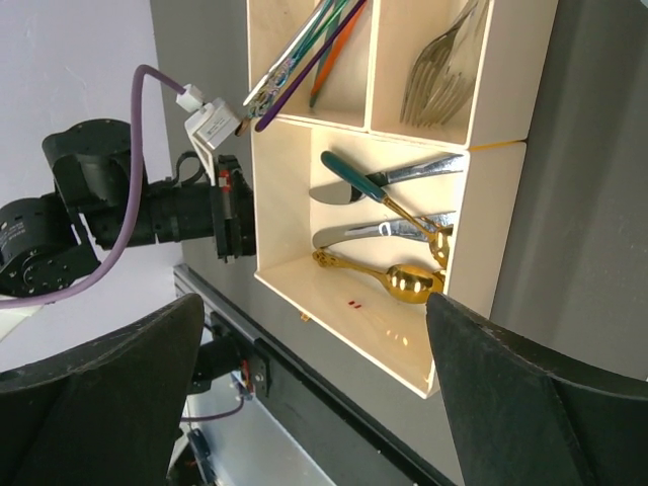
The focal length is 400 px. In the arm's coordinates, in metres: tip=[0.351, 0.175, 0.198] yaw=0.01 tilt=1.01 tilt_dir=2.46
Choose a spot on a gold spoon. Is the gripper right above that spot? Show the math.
Gold spoon: pixel (410, 284)
Going straight down, the gripper lands at: (530, 226)
Gap right in the image ~ -0.083 m
Gap up in the image ~ -0.064 m
Image right, in the arm's axes = (cos(yaw), sin(yaw)) = (cos(0.01), sin(0.01)) = (1.000, 0.010)
Image up, in the arm's axes = (-sin(yaw), cos(yaw)) = (-0.010, 1.000)
Move = gap right * image right + gap up * image up = -0.083 * (1.000, 0.010) + (-0.064) * (-0.010, 1.000) = (-0.082, -0.065) m
Goal = tip + move = (0.351, 0.175) + (-0.082, -0.065) = (0.269, 0.110) m
Length of the move = sqrt((-0.082)**2 + (-0.065)**2) = 0.105 m
Lined up (within 0.02 m)? 0.105 >= 0.02, so no
